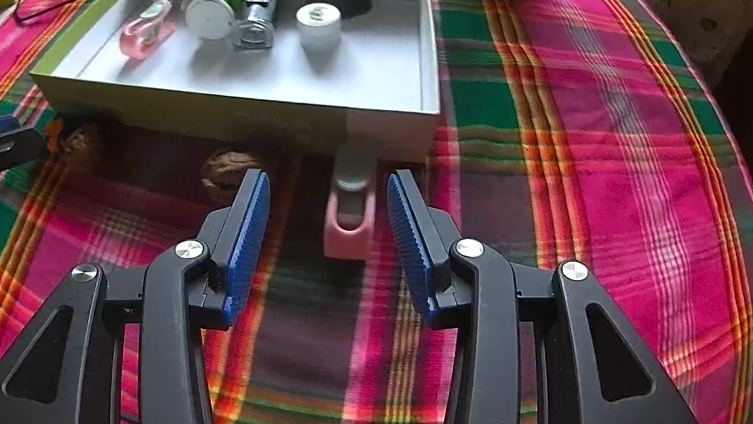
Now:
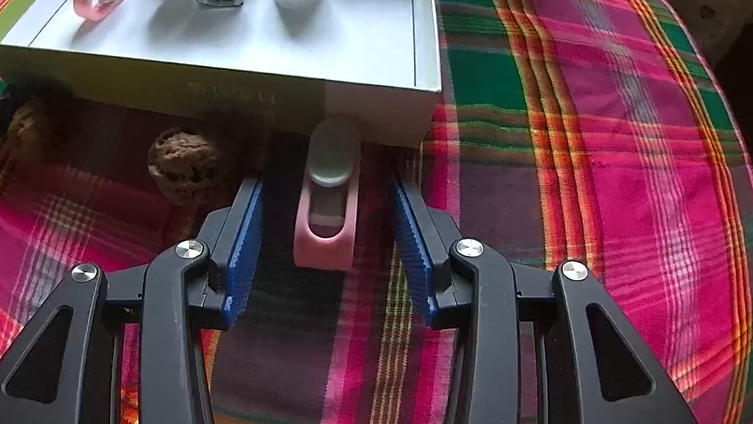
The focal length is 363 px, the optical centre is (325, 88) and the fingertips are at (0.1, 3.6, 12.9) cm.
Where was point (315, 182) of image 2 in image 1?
[340, 188]
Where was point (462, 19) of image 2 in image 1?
[462, 53]
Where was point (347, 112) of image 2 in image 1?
[366, 134]
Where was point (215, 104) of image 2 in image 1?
[255, 129]
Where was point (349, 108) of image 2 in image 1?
[367, 131]
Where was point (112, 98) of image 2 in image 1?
[160, 124]
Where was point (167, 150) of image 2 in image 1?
[220, 165]
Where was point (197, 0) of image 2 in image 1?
[231, 43]
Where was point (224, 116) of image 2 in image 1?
[263, 139]
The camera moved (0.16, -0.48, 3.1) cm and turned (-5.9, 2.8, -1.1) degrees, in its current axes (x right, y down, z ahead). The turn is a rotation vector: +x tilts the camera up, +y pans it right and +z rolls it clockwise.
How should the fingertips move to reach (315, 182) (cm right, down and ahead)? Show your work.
In image 1: (340, 188)
Lens distortion: small
Without the rotation = (340, 188) rotated by (5.9, -2.8, 1.1) degrees = (321, 149)
Disparity in y = 149 - 182 = -33 px
Pixels from centre = 149 - 88 = 61 px
Depth = (focal length * move down - pixels from centre * move ahead) / disparity = (363 * (-0.48) - 61 * 3.1) / (-33) = (-174.24 - 189.1) / (-33) = -363.34 / (-33) = 11.0 cm
Right of the camera = (x - centre x) * depth / focal length = (315 - 325) * 11.0 / 363 = -0.3 cm
Down from the camera = (y - centre y) * depth / focal length = (182 - 88) * 11.0 / 363 = 2.8 cm
Offset = (right, down, depth) - fingertips = (-0.3, 2.8, 11.0) - (0.1, 3.6, 12.9) = (-0.4, -0.8, -1.9) cm
Would closing now pinch that exact spot? maybe
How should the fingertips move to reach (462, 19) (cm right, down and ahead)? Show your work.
In image 1: (462, 53)
Lens distortion: small
Without the rotation = (462, 53) rotated by (5.9, -2.8, 1.1) degrees = (445, 18)
Disparity in x = 445 - 462 = -17 px
Pixels from centre = 445 - 325 = 120 px
Depth = (focal length * move right - pixels from centre * move ahead) / disparity = (363 * 0.16 - 120 * 3.1) / (-17) = (58.08 - 372) / (-17) = -313.92 / (-17) = 18.5 cm
Right of the camera ≈ 7.4 cm
Down from the camera ≈ -3.8 cm
Offset = (right, down, depth) - fingertips = (7.4, -3.8, 18.5) - (0.1, 3.6, 12.9) = (7.3, -7.4, 5.6) cm
Would closing now pinch that exact spot? no
